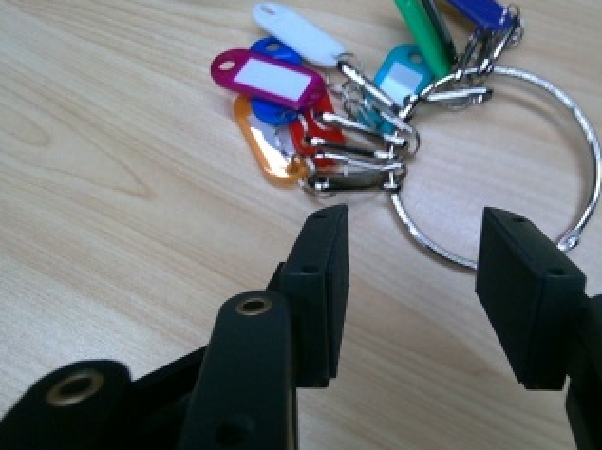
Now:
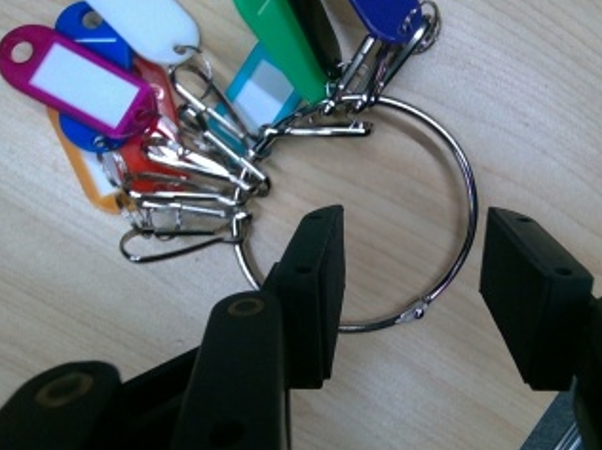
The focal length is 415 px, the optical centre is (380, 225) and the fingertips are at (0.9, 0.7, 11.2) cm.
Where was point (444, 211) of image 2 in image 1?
[565, 158]
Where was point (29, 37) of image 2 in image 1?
[232, 55]
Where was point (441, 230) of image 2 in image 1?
[567, 174]
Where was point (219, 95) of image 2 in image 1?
[369, 82]
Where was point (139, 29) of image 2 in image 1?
[307, 45]
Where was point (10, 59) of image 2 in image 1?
[219, 69]
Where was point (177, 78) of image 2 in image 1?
[332, 84]
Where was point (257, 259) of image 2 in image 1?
[409, 209]
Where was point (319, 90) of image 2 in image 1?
[446, 69]
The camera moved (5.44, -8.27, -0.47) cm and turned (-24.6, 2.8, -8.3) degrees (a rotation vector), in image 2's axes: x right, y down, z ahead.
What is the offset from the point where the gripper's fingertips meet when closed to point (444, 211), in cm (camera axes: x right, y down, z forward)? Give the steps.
Same point in image 1: (565, 158)
Lens distortion: small
Corrected for the turn = (565, 158) rotated by (24.6, -2.8, 8.3) degrees = (592, -14)
Disparity in y = -14 - 211 = -225 px
Pixels from centre = -14 - 225 = -239 px
Depth = (focal length · move down - pixels from centre · move ahead) / disparity = (415 · (-8.27) - (-239) · (-0.47)) / (-225) = (-3432.05 - 112.33) / (-225) = -3544.38 / (-225) = 15.8 cm
Right of the camera = (x - centre x) · depth / focal length = (444 - 380) · 15.8 / 415 = 2.4 cm
Down from the camera = (y - centre y) · depth / focal length = (211 - 225) · 15.8 / 415 = -0.5 cm
From the fingertips = (right, down, depth) - fingertips = (2.4, -0.5, 15.8) - (0.9, 0.7, 11.2) = (1.5, -1.2, 4.6) cm
Between the fingers? no
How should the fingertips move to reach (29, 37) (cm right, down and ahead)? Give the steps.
Same point in image 1: (232, 55)
Lens distortion: small
Corrected for the turn = (232, 55) rotated by (24.6, -2.8, 8.3) degrees = (201, -260)
Disparity in y = -260 - 37 = -297 px
Pixels from centre = -260 - 225 = -485 px
Depth = (focal length · move down - pixels from centre · move ahead) / disparity = (415 · (-8.27) - (-485) · (-0.47)) / (-297) = (-3432.05 - 227.95) / (-297) = -3660 / (-297) = 12.3 cm
Right of the camera ≈ -10.5 cm
Down from the camera ≈ -5.7 cm
From the fingertips = (right, down, depth) - fingertips = (-10.5, -5.7, 12.3) - (0.9, 0.7, 11.2) = (-11.4, -6.4, 1.1) cm
Between the fingers? no
